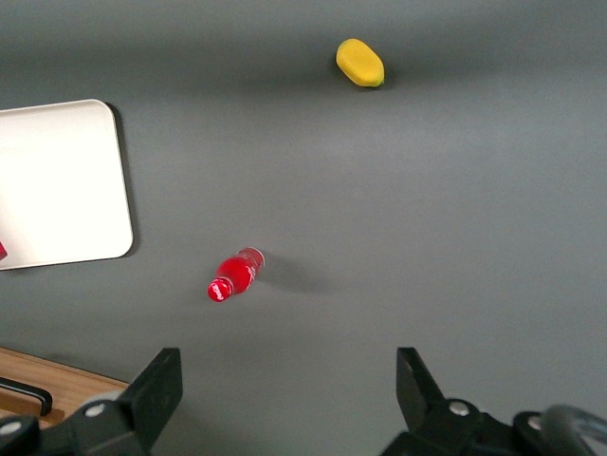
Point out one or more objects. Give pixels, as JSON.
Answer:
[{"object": "tray", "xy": [57, 181]}]

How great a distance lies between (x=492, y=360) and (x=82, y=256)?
27.86 inches

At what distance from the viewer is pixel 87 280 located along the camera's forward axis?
0.643 m

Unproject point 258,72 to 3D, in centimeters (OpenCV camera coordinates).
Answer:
(-8.0, -23.9, 59.1)

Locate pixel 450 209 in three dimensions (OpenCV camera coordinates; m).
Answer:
(0.226, -0.025, 0.602)

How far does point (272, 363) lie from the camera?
64.7cm

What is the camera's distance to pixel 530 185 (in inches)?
23.36

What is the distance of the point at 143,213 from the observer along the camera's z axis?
24.57 inches

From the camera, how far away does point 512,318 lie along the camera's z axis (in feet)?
2.047

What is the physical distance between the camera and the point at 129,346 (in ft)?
2.138

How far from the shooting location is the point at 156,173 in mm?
617

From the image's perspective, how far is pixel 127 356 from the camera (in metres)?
0.655

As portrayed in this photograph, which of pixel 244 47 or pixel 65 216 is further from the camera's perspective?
pixel 65 216

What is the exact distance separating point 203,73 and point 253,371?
50.0 cm

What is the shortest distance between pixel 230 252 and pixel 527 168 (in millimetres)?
490

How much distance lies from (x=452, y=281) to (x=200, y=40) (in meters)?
0.556

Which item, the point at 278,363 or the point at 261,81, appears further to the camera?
the point at 278,363
